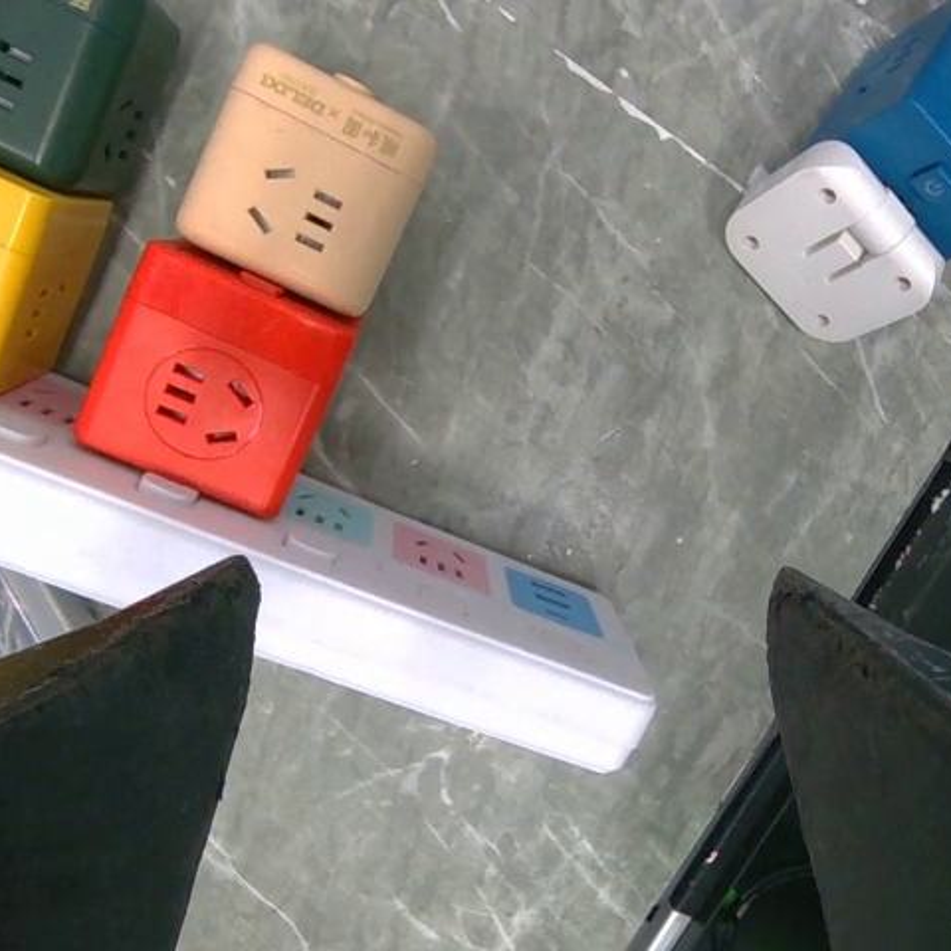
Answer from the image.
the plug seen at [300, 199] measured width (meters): 0.055
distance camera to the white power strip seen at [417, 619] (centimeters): 24.1
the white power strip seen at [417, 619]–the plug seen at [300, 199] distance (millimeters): 121
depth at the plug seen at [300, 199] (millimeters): 234
